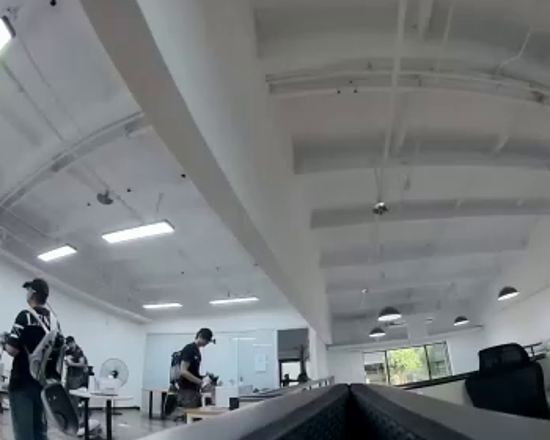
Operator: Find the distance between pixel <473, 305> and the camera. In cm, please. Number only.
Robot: 476.8
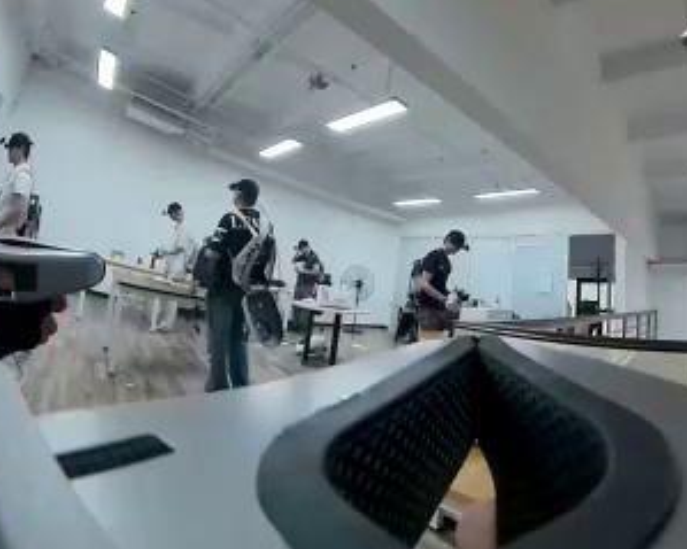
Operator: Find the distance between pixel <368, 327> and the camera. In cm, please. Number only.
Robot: 704.9
